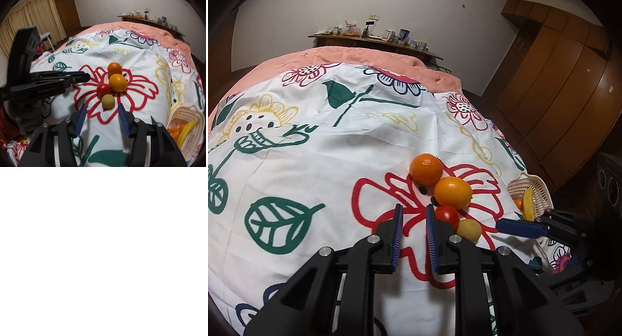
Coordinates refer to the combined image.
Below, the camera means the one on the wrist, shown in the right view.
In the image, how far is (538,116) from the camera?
141.5 cm

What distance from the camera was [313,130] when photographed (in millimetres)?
162

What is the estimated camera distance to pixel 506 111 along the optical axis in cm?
189.4

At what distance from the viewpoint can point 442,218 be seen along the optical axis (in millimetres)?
150

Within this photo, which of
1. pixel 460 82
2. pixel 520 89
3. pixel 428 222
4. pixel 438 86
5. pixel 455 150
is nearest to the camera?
pixel 428 222

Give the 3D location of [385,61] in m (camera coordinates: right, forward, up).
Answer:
(-0.141, 0.655, 0.545)

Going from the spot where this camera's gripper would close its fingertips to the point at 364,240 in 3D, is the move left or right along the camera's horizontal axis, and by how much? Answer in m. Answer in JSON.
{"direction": "left", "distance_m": 0.026}

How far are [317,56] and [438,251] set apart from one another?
109.2 centimetres

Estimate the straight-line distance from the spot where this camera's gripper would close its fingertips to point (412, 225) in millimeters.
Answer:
23

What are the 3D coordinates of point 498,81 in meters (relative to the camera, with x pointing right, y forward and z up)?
(1.769, 2.606, 1.838)

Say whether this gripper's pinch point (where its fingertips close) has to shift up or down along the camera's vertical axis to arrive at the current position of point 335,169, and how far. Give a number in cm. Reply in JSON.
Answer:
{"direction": "up", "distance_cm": 3.5}

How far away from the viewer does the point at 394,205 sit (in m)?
0.149

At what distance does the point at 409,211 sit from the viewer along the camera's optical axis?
156mm

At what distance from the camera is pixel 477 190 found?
0.204 meters

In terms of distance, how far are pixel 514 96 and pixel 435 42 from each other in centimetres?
159.8

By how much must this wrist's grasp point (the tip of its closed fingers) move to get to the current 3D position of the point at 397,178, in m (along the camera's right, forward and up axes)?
(-0.017, 0.050, 0.025)

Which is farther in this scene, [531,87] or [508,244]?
[531,87]

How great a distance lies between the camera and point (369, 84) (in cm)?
33.5

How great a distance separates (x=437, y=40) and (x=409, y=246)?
301.6cm

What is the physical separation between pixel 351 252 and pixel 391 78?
16.53 inches

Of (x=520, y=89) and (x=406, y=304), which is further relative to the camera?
(x=520, y=89)

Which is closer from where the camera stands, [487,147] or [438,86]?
[487,147]

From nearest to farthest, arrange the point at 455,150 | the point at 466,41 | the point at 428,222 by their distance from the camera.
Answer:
the point at 428,222 → the point at 455,150 → the point at 466,41

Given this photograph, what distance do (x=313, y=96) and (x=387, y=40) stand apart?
7.311 feet

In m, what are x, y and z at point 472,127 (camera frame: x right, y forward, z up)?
(0.190, 0.477, 0.134)

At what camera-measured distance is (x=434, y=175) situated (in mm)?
180

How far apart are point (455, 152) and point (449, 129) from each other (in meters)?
0.058
